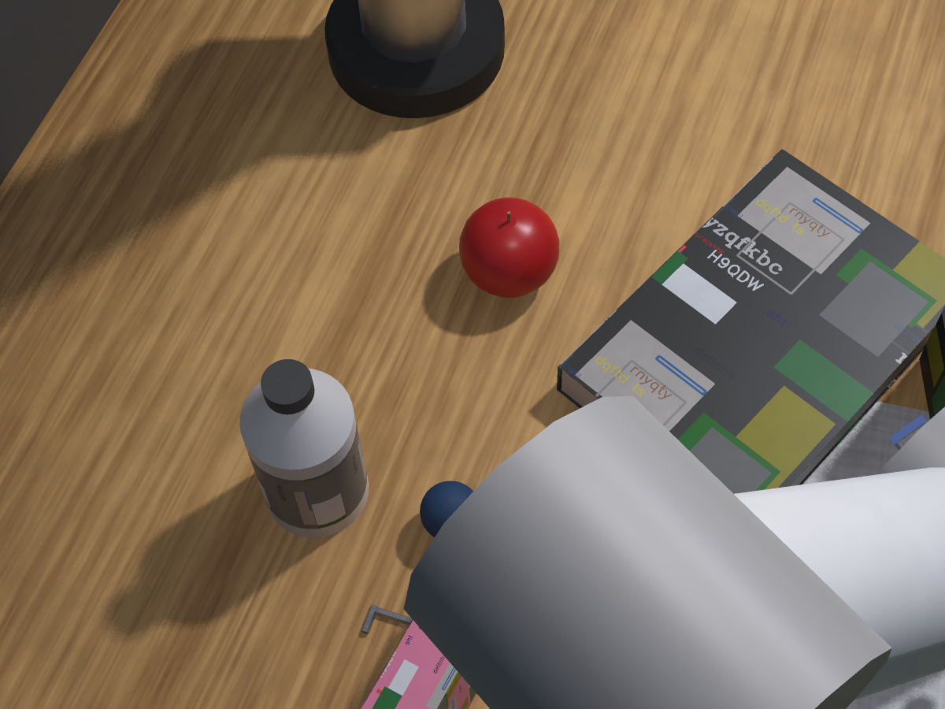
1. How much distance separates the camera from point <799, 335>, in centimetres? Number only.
100.0
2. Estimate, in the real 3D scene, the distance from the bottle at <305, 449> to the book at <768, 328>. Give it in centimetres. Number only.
33.4
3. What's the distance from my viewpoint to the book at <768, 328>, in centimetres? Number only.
100.3
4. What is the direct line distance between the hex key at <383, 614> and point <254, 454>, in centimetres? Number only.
14.0
